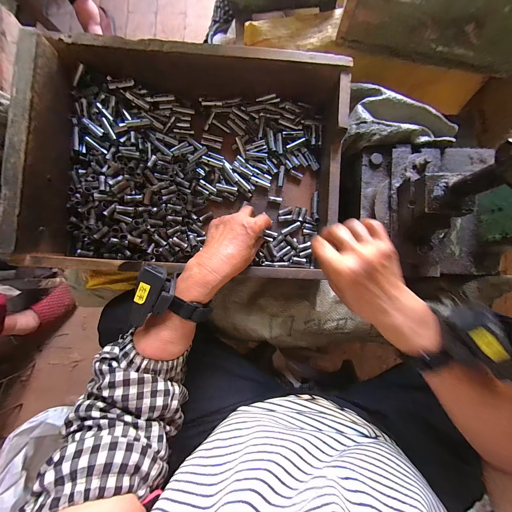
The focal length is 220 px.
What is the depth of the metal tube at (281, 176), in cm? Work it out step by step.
Edge pixels: (282, 165), (280, 187)
True size ≈ 4.0 cm
Size in pixels = √((282 - 280)² + (187 - 165)²) = 22 px
Depth = focal length × true size / size in pixels = 220 × 4.0 / 22 = 40.0 cm
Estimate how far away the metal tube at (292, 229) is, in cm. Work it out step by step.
Edge pixels: (282, 234), (301, 224)
True size ≈ 3.8 cm
Size in pixels = √((301 - 282)² + (234 - 224)²) = 21 px
Depth = focal length × true size / size in pixels = 220 × 3.8 / 21 = 39.8 cm
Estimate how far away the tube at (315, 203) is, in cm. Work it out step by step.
Edge pixels: (315, 191), (314, 213)
True size ≈ 3.9 cm
Size in pixels = √((315 - 314)² + (213 - 191)²) = 22 px
Depth = focal length × true size / size in pixels = 220 × 3.9 / 22 = 39.0 cm
